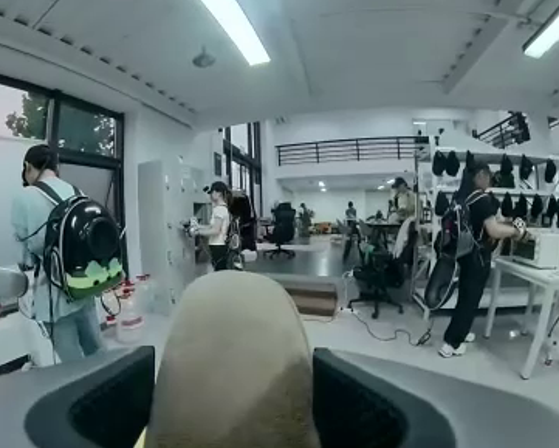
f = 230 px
(1) Find which of the spot at pixel [102, 107] and the spot at pixel [56, 98] lies farther from the camera.
Solution: Farther: the spot at pixel [102, 107]
(2) Say the depth of the spot at pixel [51, 87].
Solution: Roughly 1.50 metres.
(3) Let me know the depth of the spot at pixel [155, 155].
Solution: The depth is 2.75 metres.
(4) The spot at pixel [315, 51] vs the spot at pixel [155, 135]: is the first one nearer the camera? Answer yes or no.
Solution: Yes
(5) Estimate the distance from the camera to the spot at pixel [363, 72].
Solution: That's 2.65 metres.
(6) For the log: distance between the spot at pixel [51, 87] and the spot at pixel [56, 98]?
Solution: Just about 0.13 metres.
(7) The spot at pixel [363, 72] to the spot at pixel [155, 135], how far?
Solution: Straight line: 2.78 metres.
